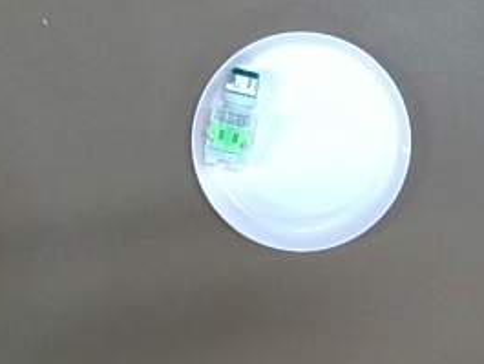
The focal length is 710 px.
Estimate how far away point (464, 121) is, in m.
0.603
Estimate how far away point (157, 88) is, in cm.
60.6
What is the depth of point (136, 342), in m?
0.631
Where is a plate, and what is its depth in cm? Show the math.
Location: (315, 174)
Edges: (192, 142), (410, 142)
Span in pixels = 410 - 192 = 218 px
Physical span ≈ 18.3 cm
Distance from the camera = focal length × physical span / span in pixels = 710 × 18.3 / 218 = 59.6 cm
